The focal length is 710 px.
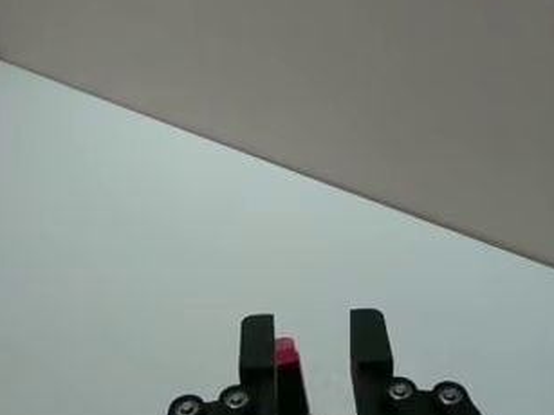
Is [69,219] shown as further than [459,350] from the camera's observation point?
Yes

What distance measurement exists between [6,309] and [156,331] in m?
0.126

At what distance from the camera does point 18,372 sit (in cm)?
47.8

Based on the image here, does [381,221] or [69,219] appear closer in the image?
[381,221]

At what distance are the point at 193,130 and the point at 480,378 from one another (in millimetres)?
363

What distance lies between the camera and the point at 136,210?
576 mm

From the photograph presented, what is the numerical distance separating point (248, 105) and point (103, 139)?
0.554ft

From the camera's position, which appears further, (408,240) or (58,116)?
(58,116)

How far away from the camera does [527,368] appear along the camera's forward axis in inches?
15.35

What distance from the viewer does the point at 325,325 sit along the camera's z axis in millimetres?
449

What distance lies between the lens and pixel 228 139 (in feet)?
2.053

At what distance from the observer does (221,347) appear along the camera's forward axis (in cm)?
45.3

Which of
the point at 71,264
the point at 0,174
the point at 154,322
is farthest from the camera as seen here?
the point at 0,174

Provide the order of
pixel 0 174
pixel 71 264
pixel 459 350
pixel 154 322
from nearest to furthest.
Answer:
pixel 459 350 < pixel 154 322 < pixel 71 264 < pixel 0 174

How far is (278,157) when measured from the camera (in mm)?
585

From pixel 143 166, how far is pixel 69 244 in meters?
0.098

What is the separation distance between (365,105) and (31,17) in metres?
0.475

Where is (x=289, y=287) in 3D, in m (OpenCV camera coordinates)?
(0.009, 0.052, 0.481)

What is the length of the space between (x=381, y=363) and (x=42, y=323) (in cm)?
39.6

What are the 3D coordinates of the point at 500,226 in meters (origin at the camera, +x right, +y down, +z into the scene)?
(0.140, 0.011, 0.446)

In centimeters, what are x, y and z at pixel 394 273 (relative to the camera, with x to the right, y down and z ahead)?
(7.6, 4.2, 46.8)

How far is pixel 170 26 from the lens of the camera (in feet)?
1.903

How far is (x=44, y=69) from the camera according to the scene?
843 mm
